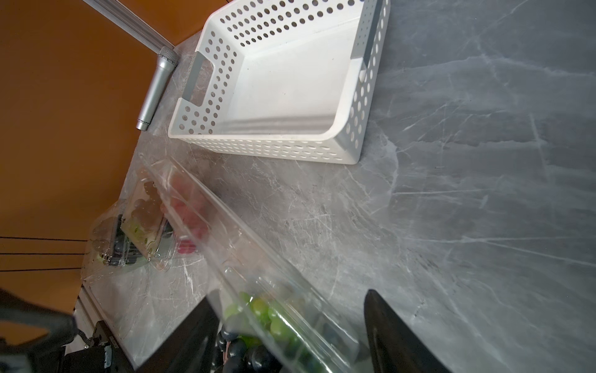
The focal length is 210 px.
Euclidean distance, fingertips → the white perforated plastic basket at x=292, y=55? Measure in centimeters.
34.1
